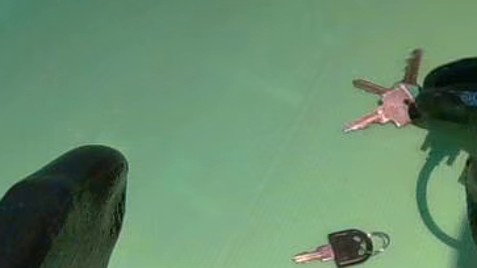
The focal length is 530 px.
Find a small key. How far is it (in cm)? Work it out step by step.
Location: (350, 246)
Endpoints: (295, 261), (372, 240)
Span in the image = sqrt((372 - 295)**2 + (261 - 240)**2) = 80 px
Actual span ~ 4.5 cm
Depth = focal length * actual span / span in the image = 530 * 4.5 / 80 = 29.8 cm
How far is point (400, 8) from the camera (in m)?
0.422
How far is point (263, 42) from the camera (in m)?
0.404
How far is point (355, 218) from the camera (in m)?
0.308
